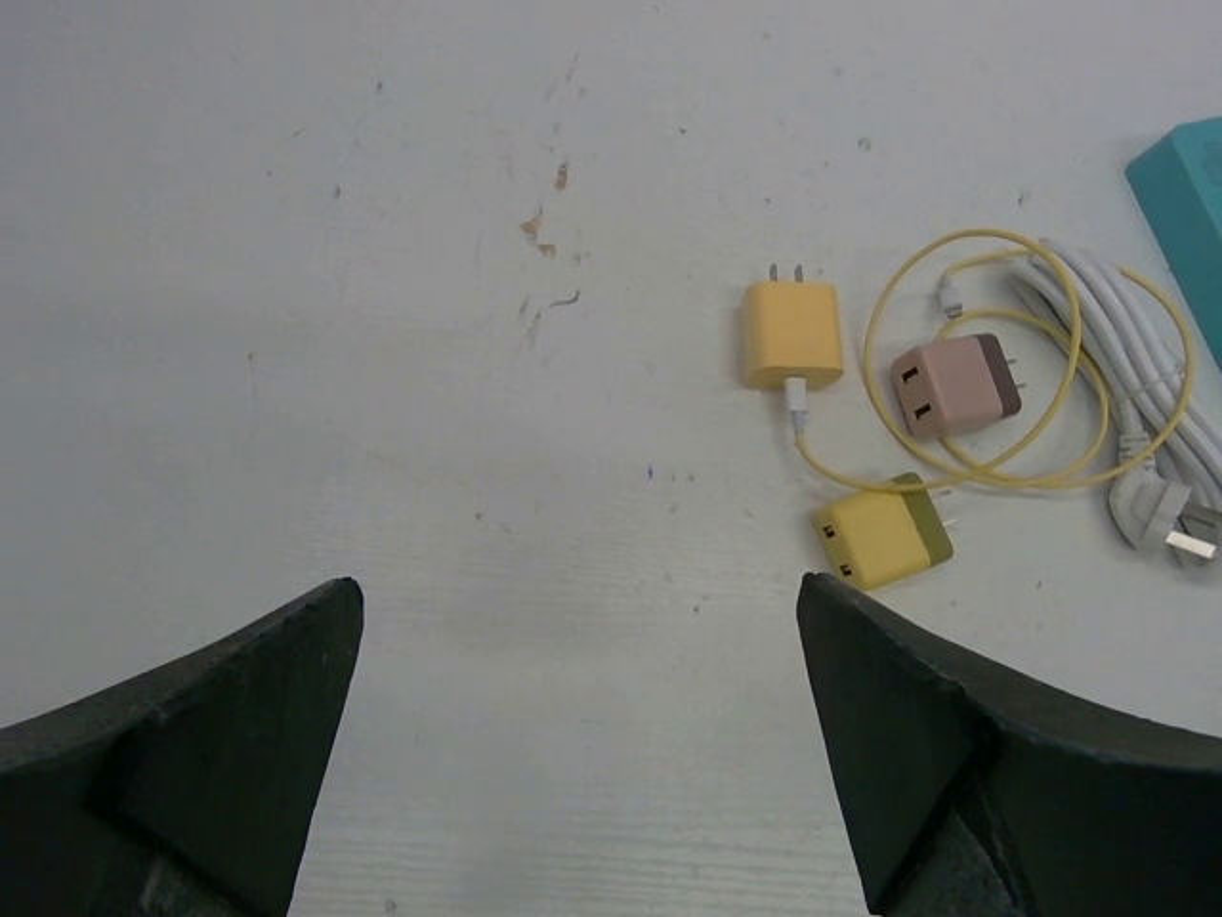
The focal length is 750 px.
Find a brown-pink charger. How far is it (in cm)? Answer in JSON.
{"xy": [959, 384], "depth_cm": 33.0}
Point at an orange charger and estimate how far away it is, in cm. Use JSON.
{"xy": [793, 337], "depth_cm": 33.0}
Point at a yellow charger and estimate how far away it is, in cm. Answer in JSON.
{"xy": [884, 532], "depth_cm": 31.2}
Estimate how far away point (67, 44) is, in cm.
35.5
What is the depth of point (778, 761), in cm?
30.9
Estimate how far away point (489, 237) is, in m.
0.354
